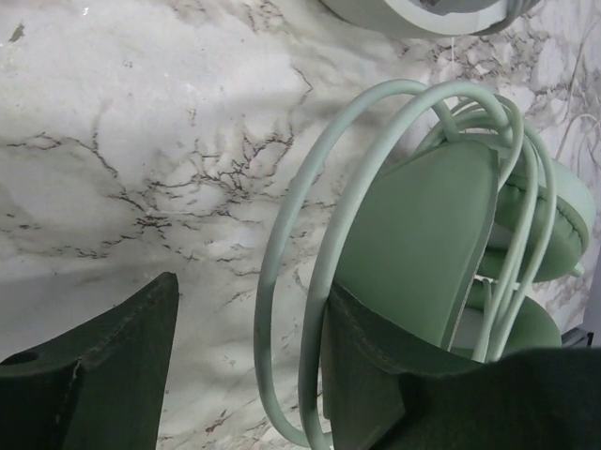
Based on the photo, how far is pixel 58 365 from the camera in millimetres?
62

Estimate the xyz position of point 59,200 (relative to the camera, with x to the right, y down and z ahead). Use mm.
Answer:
(-85, -9, 136)

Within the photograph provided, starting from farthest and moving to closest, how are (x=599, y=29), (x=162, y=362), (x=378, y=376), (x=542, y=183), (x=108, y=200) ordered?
(x=599, y=29)
(x=542, y=183)
(x=108, y=200)
(x=162, y=362)
(x=378, y=376)

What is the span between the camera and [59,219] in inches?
5.39

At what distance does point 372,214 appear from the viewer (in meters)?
0.158

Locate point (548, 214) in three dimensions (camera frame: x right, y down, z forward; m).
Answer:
(0.115, -0.005, 0.199)

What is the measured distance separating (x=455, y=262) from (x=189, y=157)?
111 mm

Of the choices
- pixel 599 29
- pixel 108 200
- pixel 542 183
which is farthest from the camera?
pixel 599 29

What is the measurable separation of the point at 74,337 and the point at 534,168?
195mm

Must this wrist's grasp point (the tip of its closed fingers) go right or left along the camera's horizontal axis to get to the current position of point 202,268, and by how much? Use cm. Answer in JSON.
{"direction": "left", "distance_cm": 2.5}

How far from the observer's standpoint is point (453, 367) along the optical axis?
0.071 m

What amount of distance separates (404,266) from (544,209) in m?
0.097

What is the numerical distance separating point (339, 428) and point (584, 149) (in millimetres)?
586

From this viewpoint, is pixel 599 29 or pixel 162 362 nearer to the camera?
pixel 162 362

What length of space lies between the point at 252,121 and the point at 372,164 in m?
0.078

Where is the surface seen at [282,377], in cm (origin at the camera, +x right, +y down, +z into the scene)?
(-1.1, 8.8, 23.2)

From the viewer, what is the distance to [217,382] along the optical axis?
0.657 feet

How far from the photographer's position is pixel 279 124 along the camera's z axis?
19.8cm

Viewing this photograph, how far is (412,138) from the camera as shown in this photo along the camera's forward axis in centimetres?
26.9

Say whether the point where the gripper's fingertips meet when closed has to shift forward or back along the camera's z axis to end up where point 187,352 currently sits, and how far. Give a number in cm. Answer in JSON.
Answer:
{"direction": "forward", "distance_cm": 3.7}

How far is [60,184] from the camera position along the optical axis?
0.442 ft

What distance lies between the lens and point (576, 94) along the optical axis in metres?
0.482

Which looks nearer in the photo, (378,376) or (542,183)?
(378,376)

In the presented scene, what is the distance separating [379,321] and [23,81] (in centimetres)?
13.0

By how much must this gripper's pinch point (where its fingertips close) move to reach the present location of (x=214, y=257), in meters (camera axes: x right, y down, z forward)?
(-0.020, -0.006, 0.038)

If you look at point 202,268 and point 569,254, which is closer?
point 202,268

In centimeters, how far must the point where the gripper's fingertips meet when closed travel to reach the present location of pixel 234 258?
4.8
